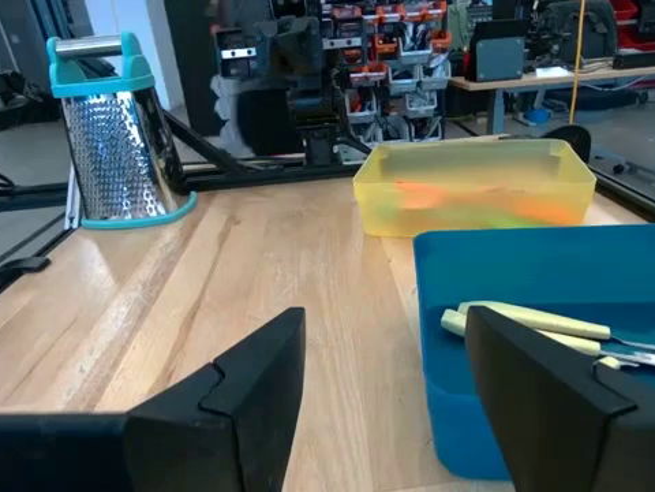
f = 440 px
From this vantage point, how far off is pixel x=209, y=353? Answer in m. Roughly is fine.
0.36 meters

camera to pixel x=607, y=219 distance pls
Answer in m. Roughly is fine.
0.50 meters

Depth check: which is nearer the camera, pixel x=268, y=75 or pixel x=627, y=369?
pixel x=627, y=369

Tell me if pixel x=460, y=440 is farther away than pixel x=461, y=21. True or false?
false

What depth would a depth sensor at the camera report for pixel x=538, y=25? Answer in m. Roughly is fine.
2.61 meters

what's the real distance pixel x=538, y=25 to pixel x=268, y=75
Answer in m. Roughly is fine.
2.73 meters

